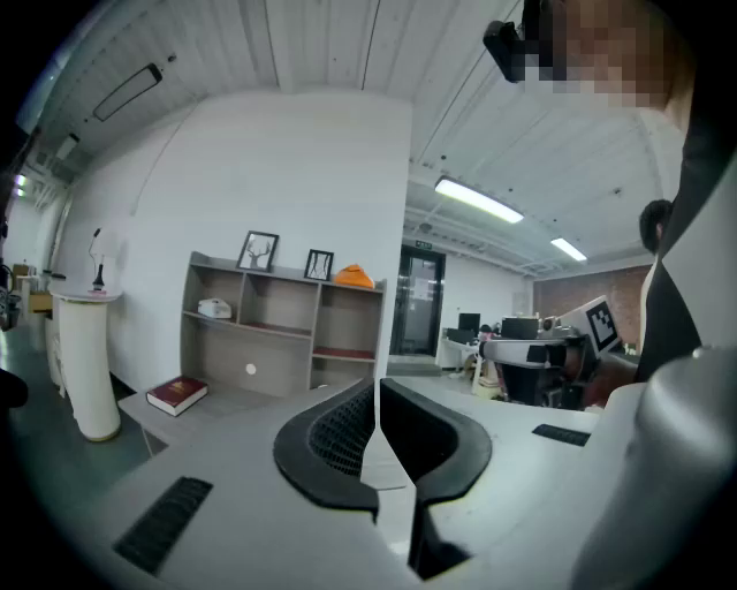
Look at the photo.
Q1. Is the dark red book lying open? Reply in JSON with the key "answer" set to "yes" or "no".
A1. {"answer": "no"}

Q2. Point (441,378): how much farther than the spot located at (214,307) in m? Just the number.
A2. 2.601

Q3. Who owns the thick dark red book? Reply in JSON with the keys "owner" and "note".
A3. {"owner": null, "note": "The photo doesn't show who owns the book, so I can't tell."}

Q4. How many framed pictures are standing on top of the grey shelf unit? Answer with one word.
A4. Two

